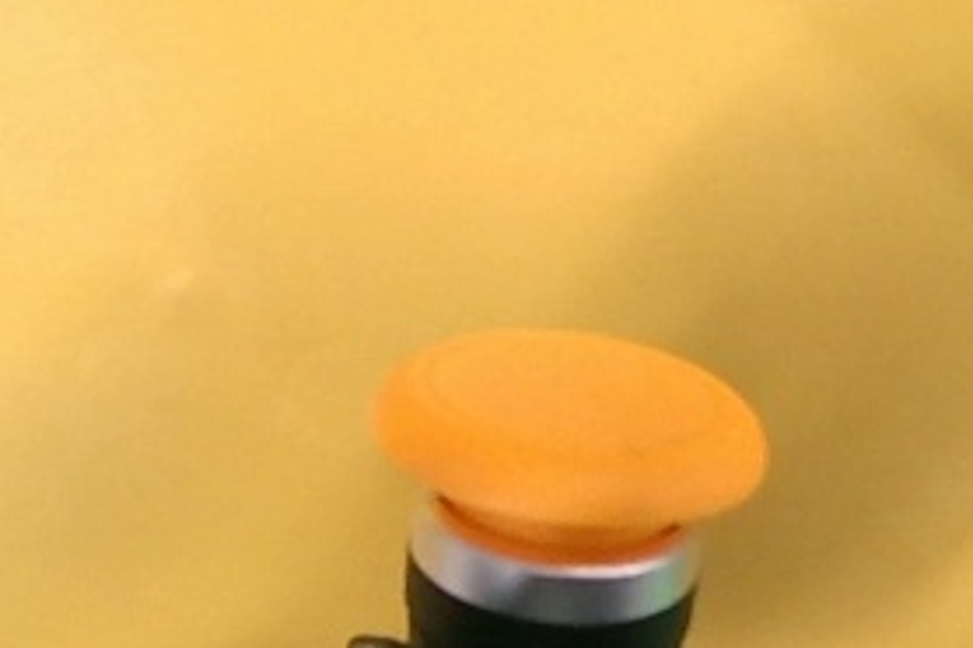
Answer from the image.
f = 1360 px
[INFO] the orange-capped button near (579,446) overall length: 3.7 cm
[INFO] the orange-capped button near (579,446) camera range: 12.6 cm
